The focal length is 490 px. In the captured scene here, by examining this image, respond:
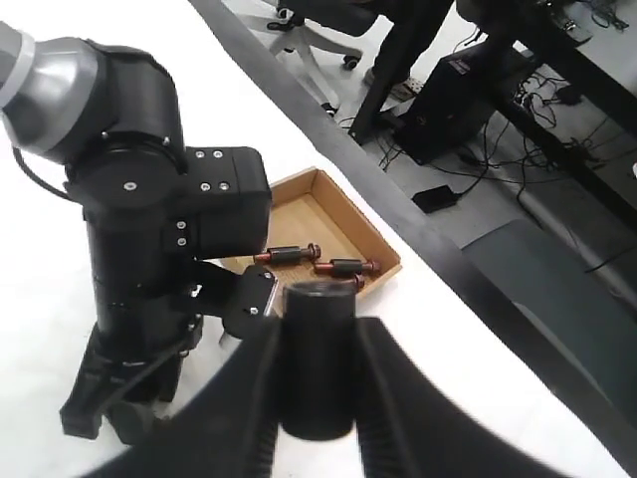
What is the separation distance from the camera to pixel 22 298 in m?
0.418

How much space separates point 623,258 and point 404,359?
208.3cm

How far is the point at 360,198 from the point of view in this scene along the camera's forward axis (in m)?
0.616

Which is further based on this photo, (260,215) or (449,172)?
(449,172)

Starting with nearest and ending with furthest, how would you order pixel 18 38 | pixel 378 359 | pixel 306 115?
pixel 378 359 → pixel 18 38 → pixel 306 115

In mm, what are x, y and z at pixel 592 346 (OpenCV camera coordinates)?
(555, 264, 1004)

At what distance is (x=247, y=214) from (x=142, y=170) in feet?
0.231

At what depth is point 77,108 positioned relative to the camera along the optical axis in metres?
0.242

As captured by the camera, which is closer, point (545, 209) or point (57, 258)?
point (57, 258)

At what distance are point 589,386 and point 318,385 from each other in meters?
0.572

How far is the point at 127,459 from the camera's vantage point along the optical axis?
0.207 feet

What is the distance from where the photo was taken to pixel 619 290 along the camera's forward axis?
1.740 m

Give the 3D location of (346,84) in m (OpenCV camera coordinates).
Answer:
(0.106, -0.519, 1.925)

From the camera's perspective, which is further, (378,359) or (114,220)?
(114,220)

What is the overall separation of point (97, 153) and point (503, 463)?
9.64 inches

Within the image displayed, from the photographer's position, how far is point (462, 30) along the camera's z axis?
2.388 meters

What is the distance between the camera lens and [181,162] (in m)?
0.284

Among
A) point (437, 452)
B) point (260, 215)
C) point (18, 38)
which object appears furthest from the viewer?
point (260, 215)

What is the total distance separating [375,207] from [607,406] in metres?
0.344

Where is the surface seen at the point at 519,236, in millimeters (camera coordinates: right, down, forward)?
(459, 47, 1132)

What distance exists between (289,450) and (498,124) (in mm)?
1951

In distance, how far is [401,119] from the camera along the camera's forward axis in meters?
1.787

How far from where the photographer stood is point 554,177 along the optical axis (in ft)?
6.593
